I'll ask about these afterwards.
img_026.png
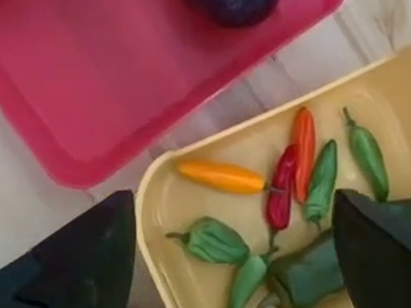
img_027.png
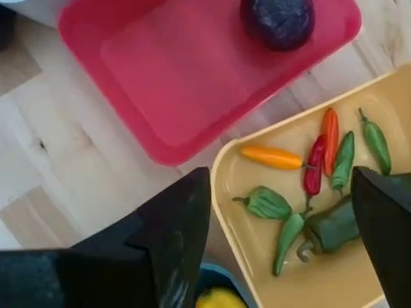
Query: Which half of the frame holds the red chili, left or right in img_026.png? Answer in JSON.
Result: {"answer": "right"}
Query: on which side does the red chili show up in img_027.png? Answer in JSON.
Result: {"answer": "right"}
